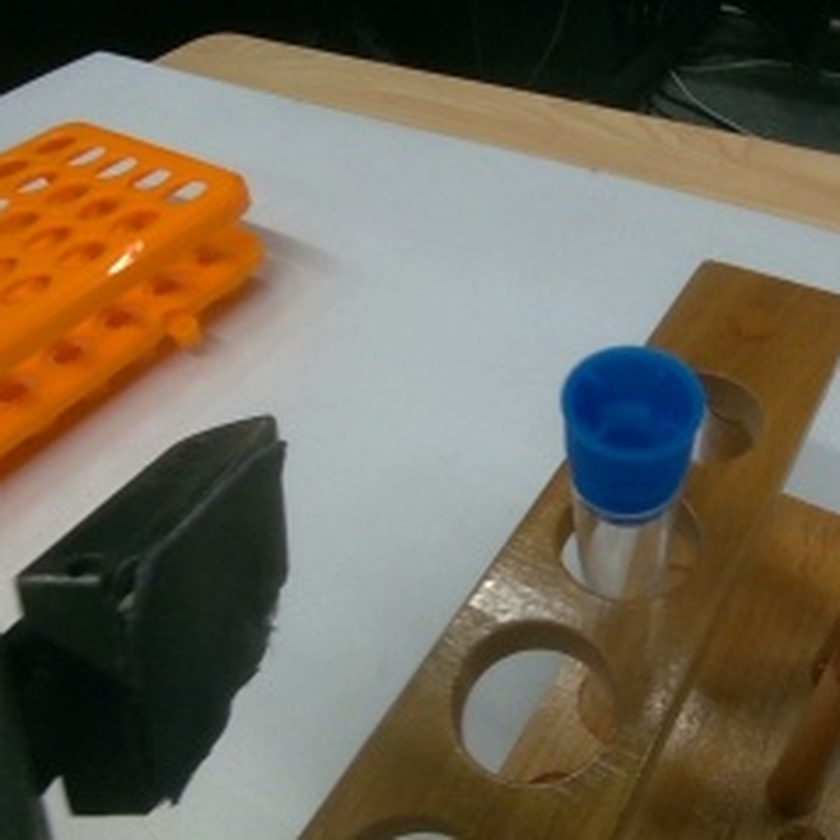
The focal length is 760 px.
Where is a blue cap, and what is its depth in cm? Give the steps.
Location: (631, 393)
Endpoints: (602, 508), (647, 350)
Size in the image = sqrt((647 - 602)**2 + (508 - 350)**2) = 164 px
Physical size ~ 2.0 cm
Depth = focal length * physical size / size in the image = 760 * 2.0 / 164 = 9.3 cm
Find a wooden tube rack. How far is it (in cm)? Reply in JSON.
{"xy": [652, 743], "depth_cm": 10.1}
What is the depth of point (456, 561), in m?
0.222
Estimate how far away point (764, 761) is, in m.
0.163
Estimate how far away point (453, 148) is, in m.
0.390
